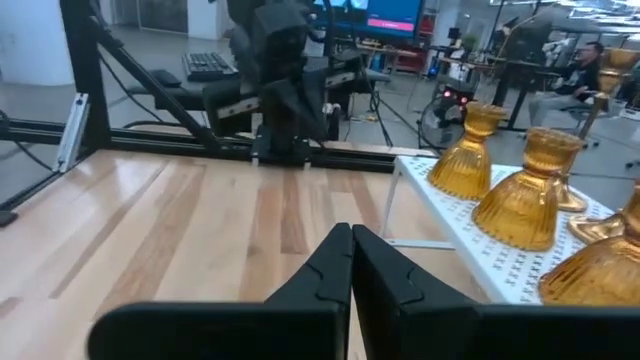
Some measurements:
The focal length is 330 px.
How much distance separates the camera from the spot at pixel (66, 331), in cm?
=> That's 29.2 centimeters.
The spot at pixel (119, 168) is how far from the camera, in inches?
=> Estimated at 22.7 inches.
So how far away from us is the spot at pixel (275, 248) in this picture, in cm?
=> 43.8 centimeters from the camera.
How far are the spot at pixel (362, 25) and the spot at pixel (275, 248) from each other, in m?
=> Somewhere around 0.790 meters.
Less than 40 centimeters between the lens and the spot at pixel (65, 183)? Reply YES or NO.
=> NO
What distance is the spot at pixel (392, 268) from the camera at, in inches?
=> Depth: 2.8 inches.
